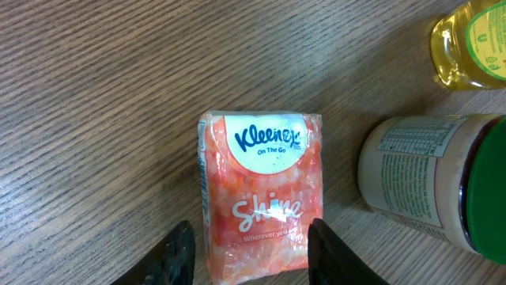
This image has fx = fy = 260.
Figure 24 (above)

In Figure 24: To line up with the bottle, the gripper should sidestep right.
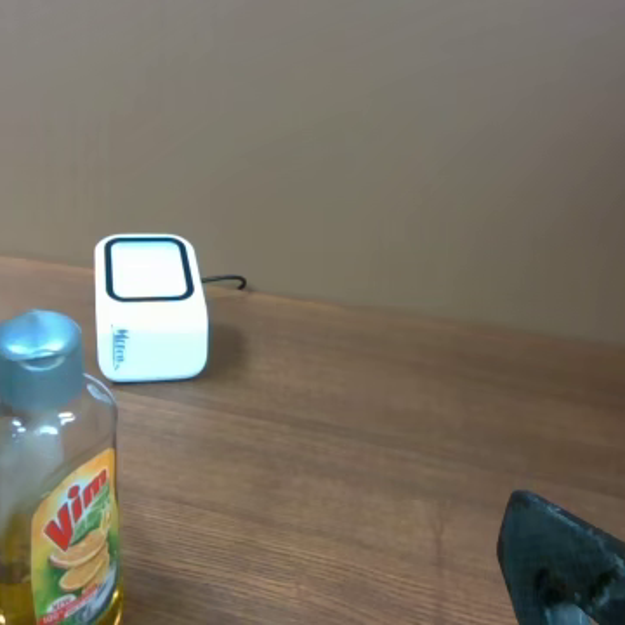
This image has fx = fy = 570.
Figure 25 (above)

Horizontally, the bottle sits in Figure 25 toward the left.
